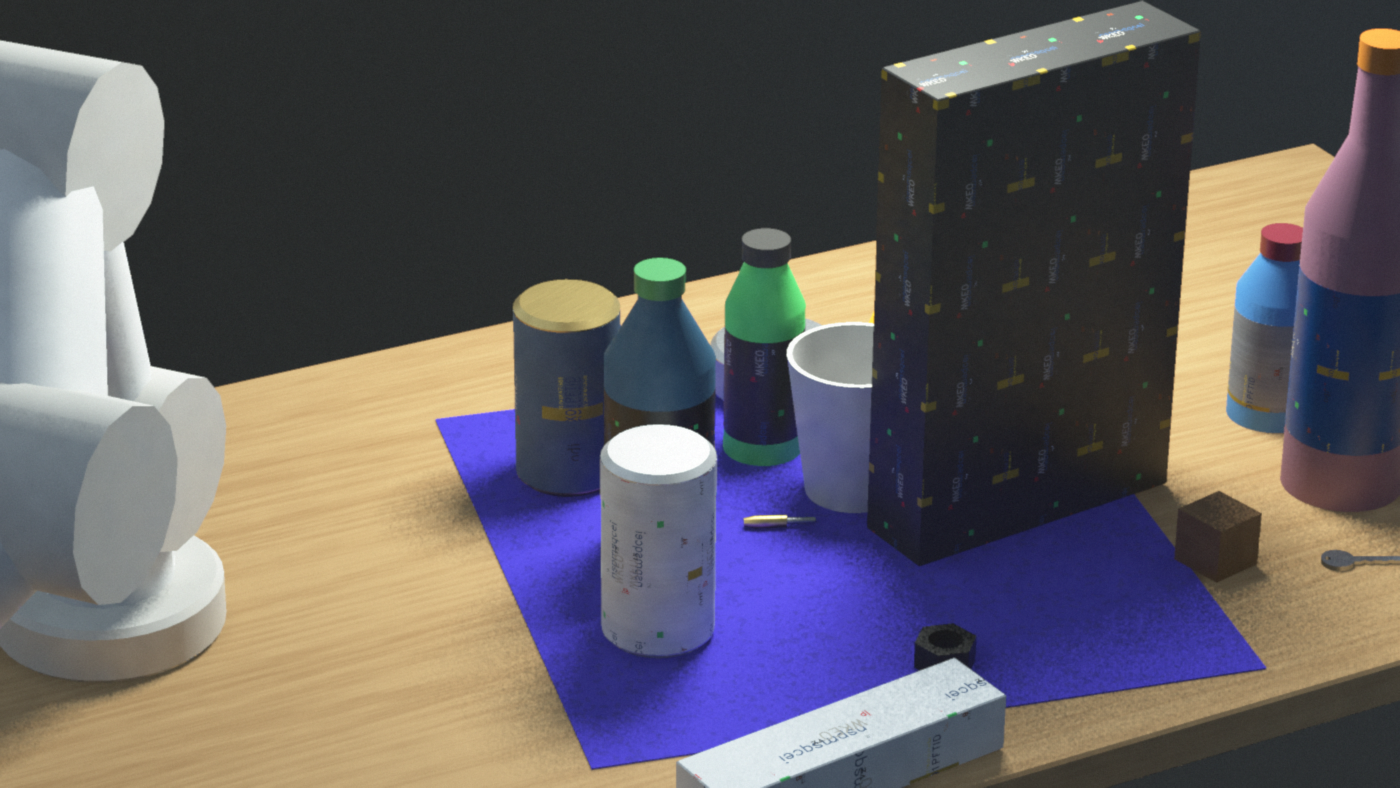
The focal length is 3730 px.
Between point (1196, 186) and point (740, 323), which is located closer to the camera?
point (740, 323)

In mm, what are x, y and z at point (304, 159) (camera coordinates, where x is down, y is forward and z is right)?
(-307, 4882, -517)

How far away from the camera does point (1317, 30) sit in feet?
17.358

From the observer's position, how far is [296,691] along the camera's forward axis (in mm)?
2126

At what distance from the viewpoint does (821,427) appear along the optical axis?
2.277 m

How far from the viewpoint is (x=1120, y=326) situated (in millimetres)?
2261

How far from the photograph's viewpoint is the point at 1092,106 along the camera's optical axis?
2.173m

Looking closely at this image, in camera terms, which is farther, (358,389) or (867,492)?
(358,389)

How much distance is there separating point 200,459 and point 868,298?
0.602 meters

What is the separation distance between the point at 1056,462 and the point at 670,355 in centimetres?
26.4

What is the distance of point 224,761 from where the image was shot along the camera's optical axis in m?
2.063

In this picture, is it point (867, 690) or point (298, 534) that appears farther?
point (298, 534)

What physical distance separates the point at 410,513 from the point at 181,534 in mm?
212

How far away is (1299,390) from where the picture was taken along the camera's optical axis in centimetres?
229.9

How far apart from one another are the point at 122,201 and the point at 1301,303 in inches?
28.94

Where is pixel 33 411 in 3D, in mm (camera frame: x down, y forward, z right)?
(9, 1833, -327)

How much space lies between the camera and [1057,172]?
2.179 meters
